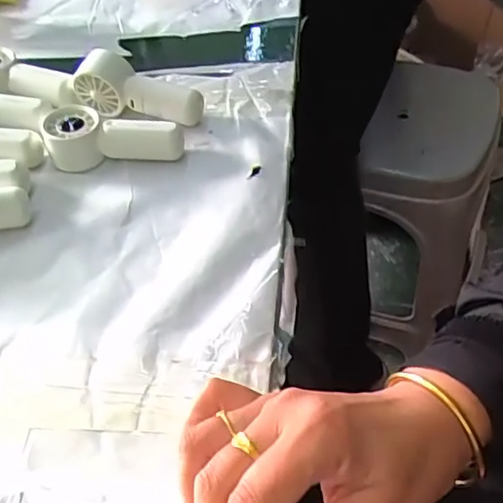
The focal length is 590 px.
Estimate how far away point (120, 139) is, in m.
0.46
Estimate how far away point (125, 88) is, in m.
0.48
